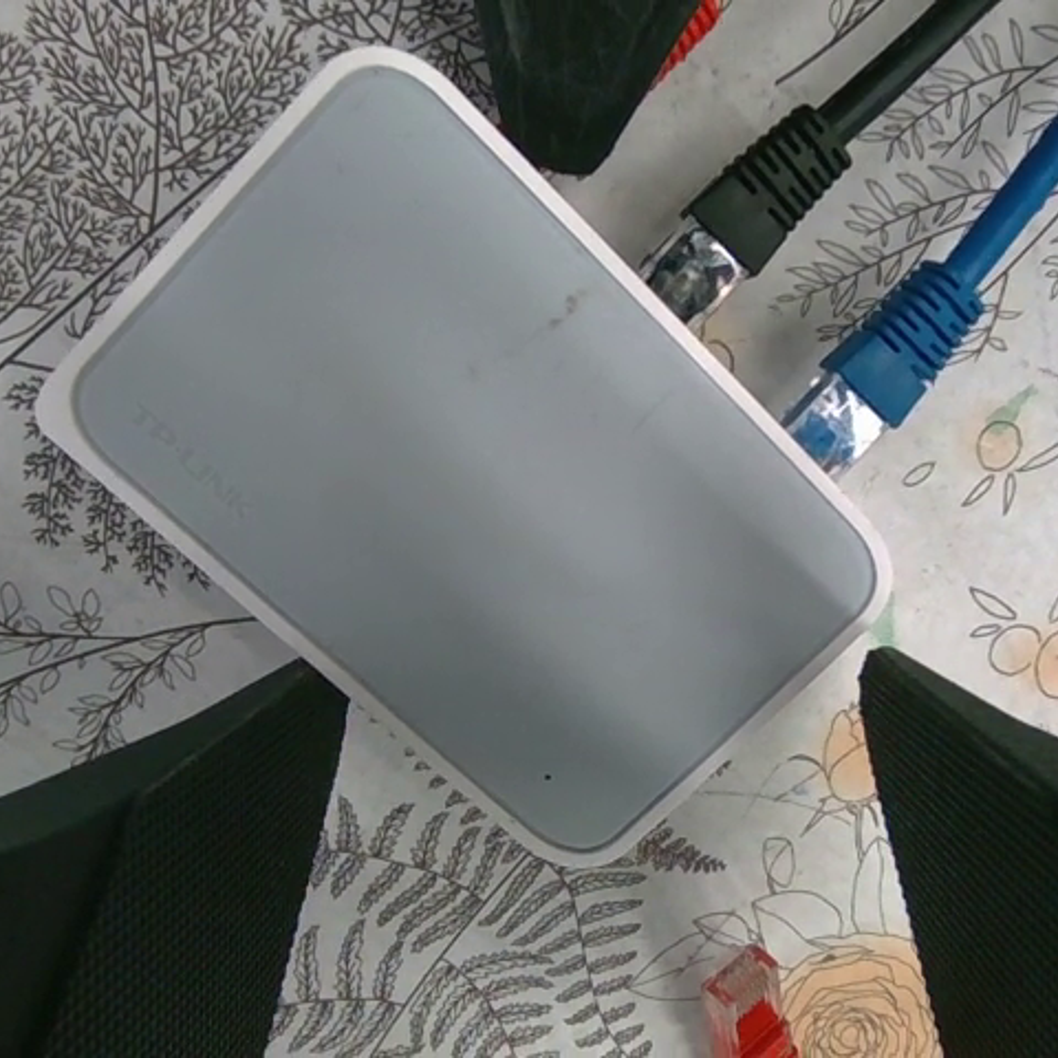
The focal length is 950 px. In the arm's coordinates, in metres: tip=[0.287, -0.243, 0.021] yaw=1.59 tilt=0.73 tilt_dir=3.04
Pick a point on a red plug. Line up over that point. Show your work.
Red plug: at (743, 1019)
Where the gripper would land: (607, 658)
Offset right in the picture ≈ 0.021 m
Offset up in the picture ≈ -0.058 m
Picture right, in the arm's axes = (cos(yaw), sin(yaw)) = (cos(1.59), sin(1.59)) = (-0.019, 1.000)
Picture up, in the arm's axes = (-sin(yaw), cos(yaw)) = (-1.000, -0.019)
Move = offset right × picture right + offset up × picture up = 0.021 × (-0.019, 1.000) + (-0.058) × (-1.000, -0.019) = (0.058, 0.022) m
New position = tip + move = (0.287, -0.243) + (0.058, 0.022) = (0.345, -0.221) m
Length of the move = √(0.058² + 0.022²) = 0.062 m
Lined up before moving (within 0.02 m)? 0.062 ≥ 0.02, so no
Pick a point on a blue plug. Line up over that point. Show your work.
Blue plug: at (887, 362)
Where the gripper would land: (607, 658)
Offset right in the picture ≈ 0.039 m
Offset up in the picture ≈ 0.045 m
Picture right, in the arm's axes = (cos(yaw), sin(yaw)) = (cos(1.59), sin(1.59)) = (-0.019, 1.000)
Picture up, in the arm's axes = (-sin(yaw), cos(yaw)) = (-1.000, -0.019)
Move = offset right × picture right + offset up × picture up = 0.039 × (-0.019, 1.000) + 0.045 × (-1.000, -0.019) = (-0.046, 0.038) m
New position = tip + move = (0.287, -0.243) + (-0.046, 0.038) = (0.241, -0.205) m
Length of the move = √((-0.046)² + 0.038²) = 0.060 m
Lined up before moving (within 0.02 m)? 0.060 ≥ 0.02, so no
